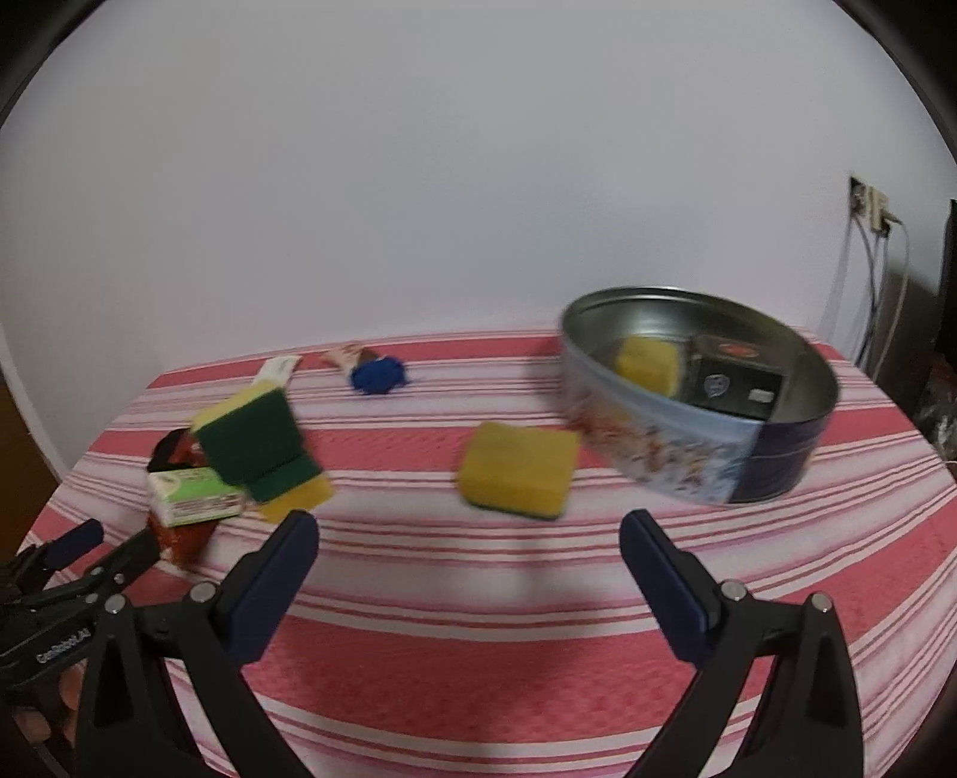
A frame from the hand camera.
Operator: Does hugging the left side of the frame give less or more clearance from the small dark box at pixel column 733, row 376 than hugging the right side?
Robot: more
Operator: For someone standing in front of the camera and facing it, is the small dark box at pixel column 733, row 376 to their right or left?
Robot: left
